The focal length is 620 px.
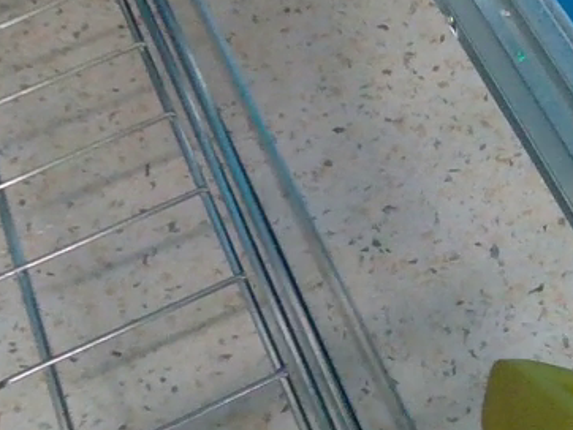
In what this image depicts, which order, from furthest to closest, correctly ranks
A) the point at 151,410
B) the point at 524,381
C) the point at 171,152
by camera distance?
the point at 171,152 → the point at 151,410 → the point at 524,381

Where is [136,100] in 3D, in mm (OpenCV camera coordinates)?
(-57, -44, 231)

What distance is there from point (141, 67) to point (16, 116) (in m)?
0.053

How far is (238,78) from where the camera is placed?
224 mm

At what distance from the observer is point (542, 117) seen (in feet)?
0.752

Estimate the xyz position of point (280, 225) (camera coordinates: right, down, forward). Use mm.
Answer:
(-2, 3, 214)

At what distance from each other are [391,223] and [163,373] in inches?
3.53

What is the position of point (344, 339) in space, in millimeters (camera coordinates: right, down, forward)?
(18, 39, 203)

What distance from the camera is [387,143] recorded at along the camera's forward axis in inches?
8.61

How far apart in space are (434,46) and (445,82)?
0.050ft

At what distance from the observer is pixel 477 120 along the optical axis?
0.718 ft

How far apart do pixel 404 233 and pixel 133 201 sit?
9.5cm

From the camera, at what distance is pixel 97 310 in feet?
0.691

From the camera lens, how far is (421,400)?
197mm

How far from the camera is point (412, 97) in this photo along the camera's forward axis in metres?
0.223

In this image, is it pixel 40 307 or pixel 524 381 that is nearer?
pixel 524 381

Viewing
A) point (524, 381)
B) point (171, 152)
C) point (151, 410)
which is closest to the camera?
point (524, 381)

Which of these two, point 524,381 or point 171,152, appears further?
point 171,152

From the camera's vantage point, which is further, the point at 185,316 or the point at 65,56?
the point at 65,56

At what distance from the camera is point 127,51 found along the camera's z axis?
9.29 inches

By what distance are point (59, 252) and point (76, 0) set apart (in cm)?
10.7

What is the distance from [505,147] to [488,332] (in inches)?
2.45

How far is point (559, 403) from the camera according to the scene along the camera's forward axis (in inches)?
3.14
